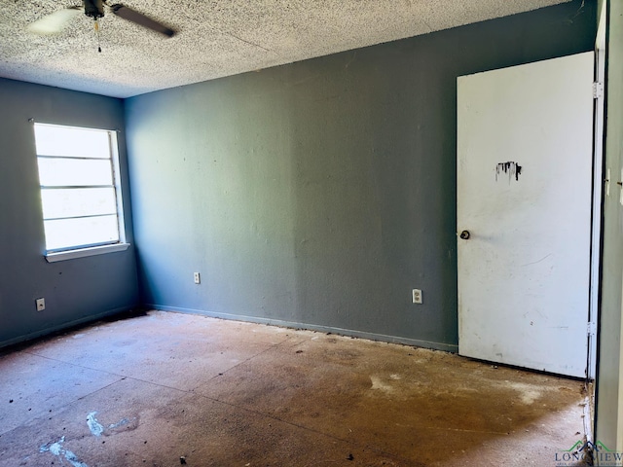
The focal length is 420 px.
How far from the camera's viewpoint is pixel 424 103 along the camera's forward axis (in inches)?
123

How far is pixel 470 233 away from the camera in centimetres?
295

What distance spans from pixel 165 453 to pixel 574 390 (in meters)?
2.35

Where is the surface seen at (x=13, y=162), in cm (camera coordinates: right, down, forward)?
(-273, -64, 386)

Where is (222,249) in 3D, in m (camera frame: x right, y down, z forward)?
(-0.91, 0.16, 4.33)

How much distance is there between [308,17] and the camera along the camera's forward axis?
2.75 metres

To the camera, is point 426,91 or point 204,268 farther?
point 204,268

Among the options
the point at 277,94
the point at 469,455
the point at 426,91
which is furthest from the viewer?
the point at 277,94

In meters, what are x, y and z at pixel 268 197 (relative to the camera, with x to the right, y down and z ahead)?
(-0.41, -0.33, 3.97)

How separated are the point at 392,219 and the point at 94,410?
7.96 ft

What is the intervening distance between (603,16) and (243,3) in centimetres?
190

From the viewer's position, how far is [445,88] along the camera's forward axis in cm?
305

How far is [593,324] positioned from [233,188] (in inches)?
123

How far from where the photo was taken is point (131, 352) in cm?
353

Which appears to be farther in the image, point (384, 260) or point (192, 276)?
point (192, 276)

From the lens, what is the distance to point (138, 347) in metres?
3.64

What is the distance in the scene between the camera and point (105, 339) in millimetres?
3914

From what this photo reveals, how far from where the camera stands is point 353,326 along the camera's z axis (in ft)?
11.9

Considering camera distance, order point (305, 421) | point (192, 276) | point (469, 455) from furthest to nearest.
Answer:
point (192, 276) → point (305, 421) → point (469, 455)

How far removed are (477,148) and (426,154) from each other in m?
0.40

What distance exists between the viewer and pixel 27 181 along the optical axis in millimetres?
3975

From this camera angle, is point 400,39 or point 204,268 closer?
point 400,39

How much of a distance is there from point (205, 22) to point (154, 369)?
2.48 metres
